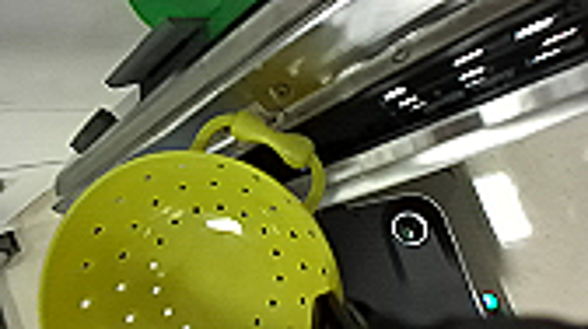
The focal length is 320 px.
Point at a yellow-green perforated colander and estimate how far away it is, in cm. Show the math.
Pixel: (190, 250)
Edge pixels: (64, 220), (313, 220)
Size in the image = 313 − 64 = 249 px
Real size ≈ 14.1 cm
Distance from the camera = focal length × real size / size in the image = 320 × 14.1 / 249 = 18.1 cm
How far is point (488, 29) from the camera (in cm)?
19.4
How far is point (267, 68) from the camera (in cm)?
22.0
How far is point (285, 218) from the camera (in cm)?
18.8
